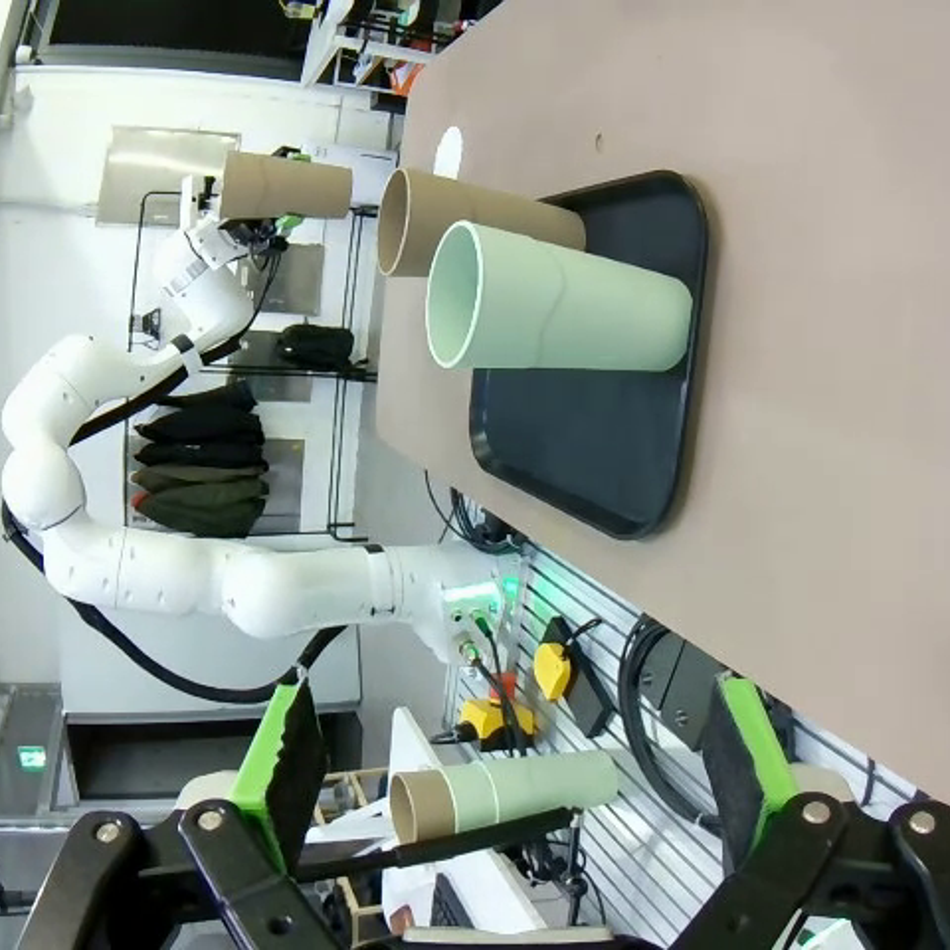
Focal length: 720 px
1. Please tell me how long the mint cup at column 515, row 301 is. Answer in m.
Estimated 0.171 metres.
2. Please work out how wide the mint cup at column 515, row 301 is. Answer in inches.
Maybe 2.8 inches.
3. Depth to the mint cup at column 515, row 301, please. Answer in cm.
It's 38.2 centimetres away.
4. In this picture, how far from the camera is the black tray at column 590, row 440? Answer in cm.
56.7 centimetres from the camera.
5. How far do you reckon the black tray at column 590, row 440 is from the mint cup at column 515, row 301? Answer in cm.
Approximately 20.5 centimetres.
